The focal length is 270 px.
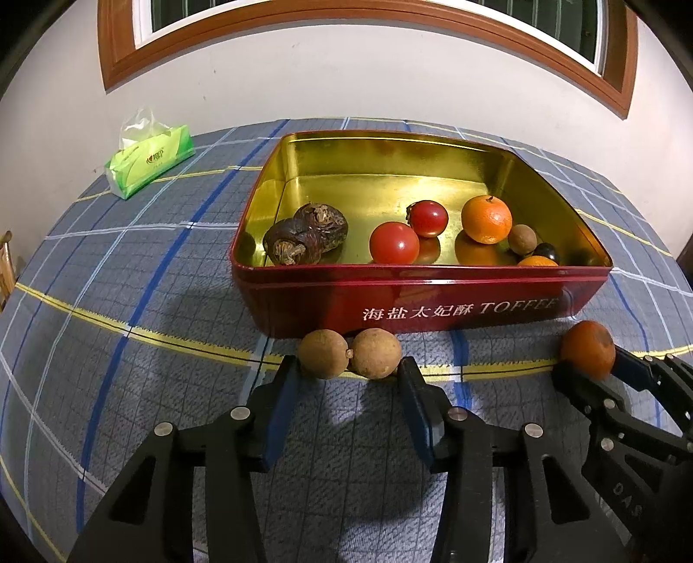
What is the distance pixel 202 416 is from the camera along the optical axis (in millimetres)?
109

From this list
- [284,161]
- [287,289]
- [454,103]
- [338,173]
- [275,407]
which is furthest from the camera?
[454,103]

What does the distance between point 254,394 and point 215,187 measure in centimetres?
24.6

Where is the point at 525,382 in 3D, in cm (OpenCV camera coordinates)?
(9.8, 5.0, 11.9)

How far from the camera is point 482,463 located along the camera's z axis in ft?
0.17

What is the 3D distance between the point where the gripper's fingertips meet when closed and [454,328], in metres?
0.06

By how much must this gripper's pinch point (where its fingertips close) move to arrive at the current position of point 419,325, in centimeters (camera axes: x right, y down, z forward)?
(3.7, -1.8, 0.4)

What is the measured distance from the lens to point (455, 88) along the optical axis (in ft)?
1.41

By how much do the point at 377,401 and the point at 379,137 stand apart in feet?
0.72

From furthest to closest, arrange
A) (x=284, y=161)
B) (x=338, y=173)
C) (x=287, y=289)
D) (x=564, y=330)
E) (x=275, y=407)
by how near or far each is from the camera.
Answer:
(x=338, y=173) → (x=284, y=161) → (x=564, y=330) → (x=287, y=289) → (x=275, y=407)

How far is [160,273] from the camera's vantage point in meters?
0.17

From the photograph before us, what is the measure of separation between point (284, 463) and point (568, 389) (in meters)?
0.15

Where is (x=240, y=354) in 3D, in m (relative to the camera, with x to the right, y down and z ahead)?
(-0.058, 0.033, 0.132)

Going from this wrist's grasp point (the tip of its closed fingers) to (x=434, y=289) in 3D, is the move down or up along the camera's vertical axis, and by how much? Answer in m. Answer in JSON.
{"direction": "up", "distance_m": 0.036}

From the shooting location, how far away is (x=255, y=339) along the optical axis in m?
0.14

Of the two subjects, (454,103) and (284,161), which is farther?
(454,103)

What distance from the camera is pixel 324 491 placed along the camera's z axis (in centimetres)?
9.1

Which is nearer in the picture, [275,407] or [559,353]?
[275,407]

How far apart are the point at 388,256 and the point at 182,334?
5.18 inches

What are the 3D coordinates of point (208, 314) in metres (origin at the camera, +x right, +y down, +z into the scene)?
(-0.086, 0.013, 0.147)

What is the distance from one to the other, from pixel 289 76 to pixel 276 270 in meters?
0.57

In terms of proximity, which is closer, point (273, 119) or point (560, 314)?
point (560, 314)

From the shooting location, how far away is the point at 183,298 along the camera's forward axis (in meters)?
0.15

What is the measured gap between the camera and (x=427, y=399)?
0.277ft

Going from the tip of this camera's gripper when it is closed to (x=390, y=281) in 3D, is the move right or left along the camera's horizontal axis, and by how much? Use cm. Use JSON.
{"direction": "right", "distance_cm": 1.8}

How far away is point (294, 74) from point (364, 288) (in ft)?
1.90

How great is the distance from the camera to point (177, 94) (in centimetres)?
41.6
